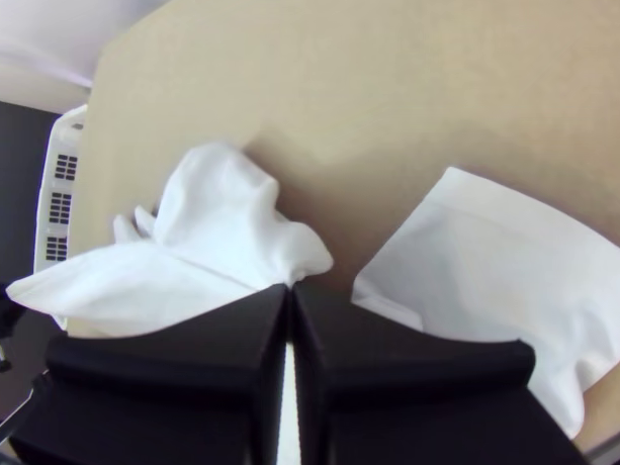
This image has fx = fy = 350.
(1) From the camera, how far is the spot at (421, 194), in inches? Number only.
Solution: 8.8
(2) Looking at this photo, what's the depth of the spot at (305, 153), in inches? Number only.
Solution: 10.9
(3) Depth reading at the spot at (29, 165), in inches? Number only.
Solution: 47.1
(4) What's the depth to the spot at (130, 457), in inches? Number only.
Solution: 1.1
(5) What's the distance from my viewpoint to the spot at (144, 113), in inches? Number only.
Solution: 17.4
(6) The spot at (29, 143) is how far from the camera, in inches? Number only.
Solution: 46.4
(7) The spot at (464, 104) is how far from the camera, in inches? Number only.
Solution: 8.0
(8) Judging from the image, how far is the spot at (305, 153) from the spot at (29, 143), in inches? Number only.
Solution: 63.2
